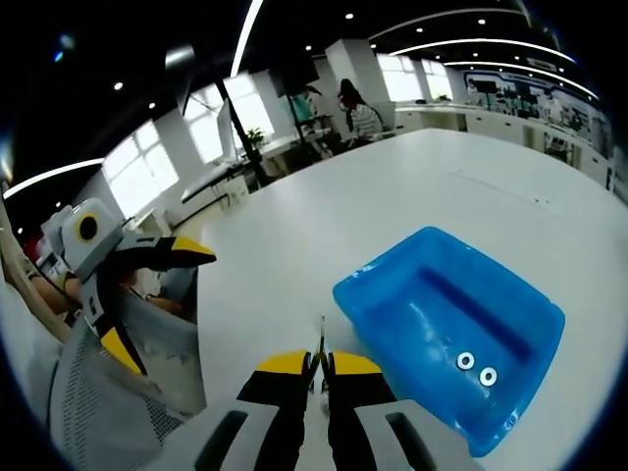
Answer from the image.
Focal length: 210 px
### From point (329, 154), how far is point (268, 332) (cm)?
Straight line: 241.5 cm.

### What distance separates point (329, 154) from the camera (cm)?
Depth: 227.1 cm.

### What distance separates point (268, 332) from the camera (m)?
Point (268, 332) sits about 0.212 m away.

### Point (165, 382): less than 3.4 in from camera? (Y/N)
N

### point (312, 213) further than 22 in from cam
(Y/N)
N

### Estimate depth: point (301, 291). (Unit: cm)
Somewhere near 24.6 cm.

